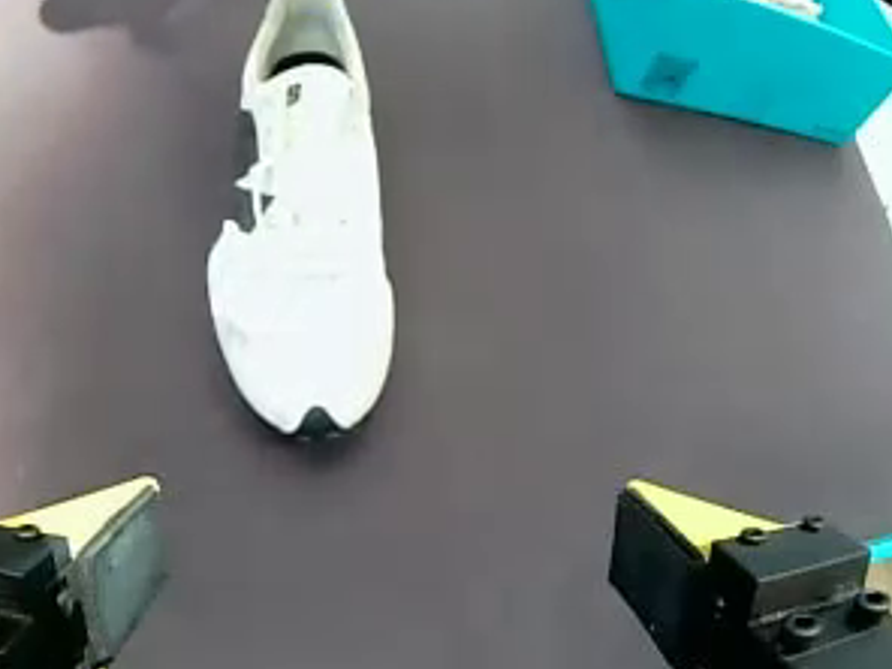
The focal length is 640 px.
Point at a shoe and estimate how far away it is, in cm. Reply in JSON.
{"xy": [299, 281], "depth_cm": 33.0}
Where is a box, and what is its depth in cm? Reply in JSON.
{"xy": [688, 46], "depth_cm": 47.5}
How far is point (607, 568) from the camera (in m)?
0.34
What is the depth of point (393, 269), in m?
0.42
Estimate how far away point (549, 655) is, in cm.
31.6
